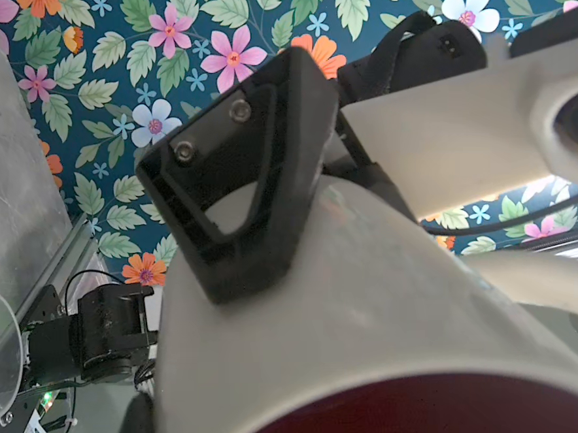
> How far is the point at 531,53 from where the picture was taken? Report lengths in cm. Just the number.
14.6
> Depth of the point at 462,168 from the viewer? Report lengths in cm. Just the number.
17.9
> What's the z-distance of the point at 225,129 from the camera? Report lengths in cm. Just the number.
14.0
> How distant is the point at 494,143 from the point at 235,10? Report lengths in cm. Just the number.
58.7
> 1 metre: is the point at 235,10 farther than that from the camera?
no
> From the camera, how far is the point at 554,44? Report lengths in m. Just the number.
0.150
